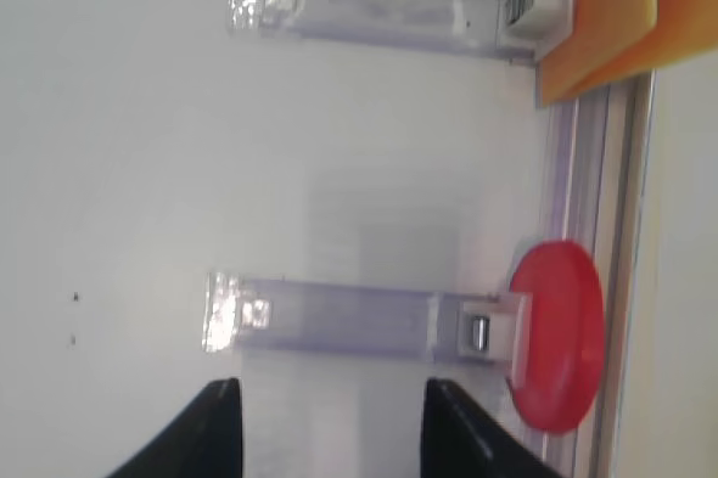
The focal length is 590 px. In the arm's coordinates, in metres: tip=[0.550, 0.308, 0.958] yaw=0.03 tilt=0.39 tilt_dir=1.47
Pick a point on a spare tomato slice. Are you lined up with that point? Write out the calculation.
Spare tomato slice: at (556, 336)
Spot straight below the gripper: (311, 326)
Offset right in the image ≈ 0.096 m
Offset up in the image ≈ 0.000 m
Image right, in the arm's axes = (cos(yaw), sin(yaw)) = (cos(0.03), sin(0.03)) = (1.000, 0.030)
Image up, in the arm's axes = (-sin(yaw), cos(yaw)) = (-0.030, 1.000)
Move = offset right × image right + offset up × image up = 0.096 × (1.000, 0.030) + 0.000 × (-0.030, 1.000) = (0.096, 0.003) m
Target = tip + move = (0.550, 0.308) + (0.096, 0.003) = (0.646, 0.311) m
Length of the move = √(0.096² + 0.003²) = 0.096 m
Lined up (within 0.02 m)? 0.096 ≥ 0.02, so no
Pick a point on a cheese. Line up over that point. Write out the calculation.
Cheese: at (602, 44)
Spot straight below the gripper: (311, 326)
Offset right in the image ≈ 0.113 m
Offset up in the image ≈ 0.115 m
Image right, in the arm's axes = (cos(yaw), sin(yaw)) = (cos(0.03), sin(0.03)) = (1.000, 0.030)
Image up, in the arm's axes = (-sin(yaw), cos(yaw)) = (-0.030, 1.000)
Move = offset right × image right + offset up × image up = 0.113 × (1.000, 0.030) + 0.115 × (-0.030, 1.000) = (0.110, 0.118) m
Target = tip + move = (0.550, 0.308) + (0.110, 0.118) = (0.660, 0.426) m
Length of the move = √(0.110² + 0.118²) = 0.161 m
Already lined up (within 0.02 m)? 0.161 ≥ 0.02, so no
